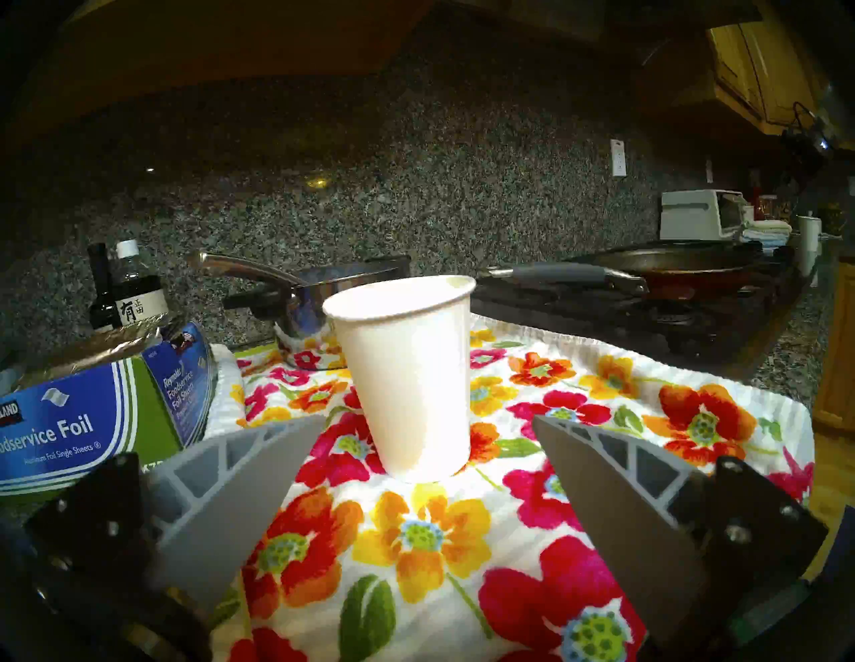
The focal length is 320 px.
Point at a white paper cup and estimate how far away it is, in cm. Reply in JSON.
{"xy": [402, 332], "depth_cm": 14.3}
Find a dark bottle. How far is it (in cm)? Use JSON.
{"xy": [138, 290], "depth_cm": 37.9}
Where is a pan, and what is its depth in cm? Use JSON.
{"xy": [702, 272], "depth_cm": 30.2}
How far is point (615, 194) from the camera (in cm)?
93.6
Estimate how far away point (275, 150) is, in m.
0.517
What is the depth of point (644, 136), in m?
0.962
